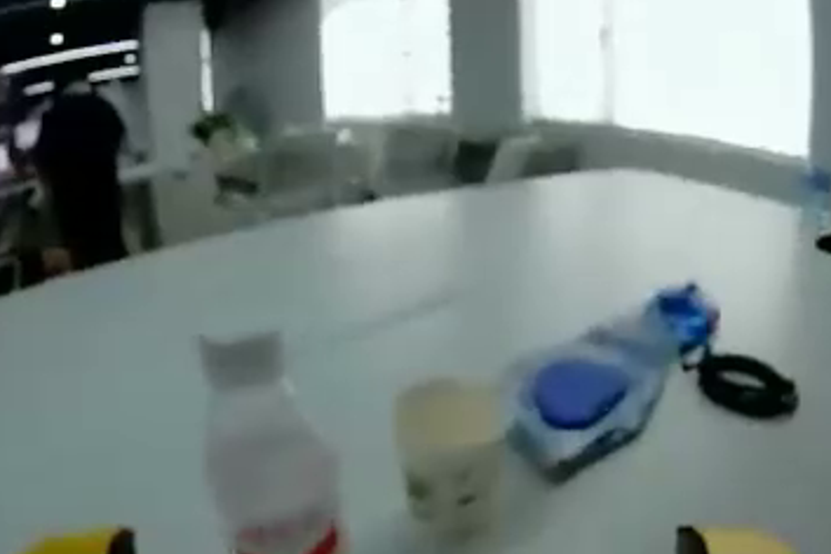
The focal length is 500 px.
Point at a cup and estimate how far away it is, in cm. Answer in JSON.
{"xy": [447, 419], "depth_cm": 27.9}
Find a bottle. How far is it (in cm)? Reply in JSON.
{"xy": [271, 470], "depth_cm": 17.2}
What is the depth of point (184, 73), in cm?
486.8
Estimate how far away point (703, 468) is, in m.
0.32
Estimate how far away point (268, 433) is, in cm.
17.1
